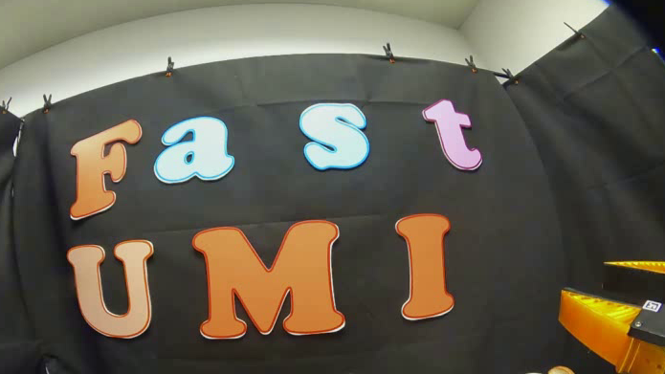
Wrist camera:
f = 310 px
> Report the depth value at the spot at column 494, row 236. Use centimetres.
roughly 78.8 cm
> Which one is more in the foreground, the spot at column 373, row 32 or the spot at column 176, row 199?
the spot at column 176, row 199
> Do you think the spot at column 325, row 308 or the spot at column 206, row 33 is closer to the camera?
the spot at column 325, row 308
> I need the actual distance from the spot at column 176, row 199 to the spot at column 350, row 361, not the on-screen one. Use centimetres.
roughly 68.2 cm
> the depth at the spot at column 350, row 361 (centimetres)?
roughly 65.8 cm
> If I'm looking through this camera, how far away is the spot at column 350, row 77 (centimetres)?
roughly 99.0 cm
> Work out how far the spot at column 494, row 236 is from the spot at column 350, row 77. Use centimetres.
roughly 71.1 cm
